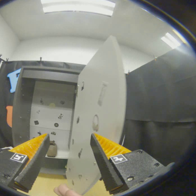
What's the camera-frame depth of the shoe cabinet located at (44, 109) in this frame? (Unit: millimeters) About 659 millimeters.
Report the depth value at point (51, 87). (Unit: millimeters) 715 millimeters, roughly.
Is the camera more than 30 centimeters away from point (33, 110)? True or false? True.
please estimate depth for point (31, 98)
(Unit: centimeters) I'd estimate 59.7 centimeters.
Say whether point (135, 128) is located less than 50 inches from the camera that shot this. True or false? True.
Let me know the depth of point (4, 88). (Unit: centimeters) About 68.7 centimeters from the camera.
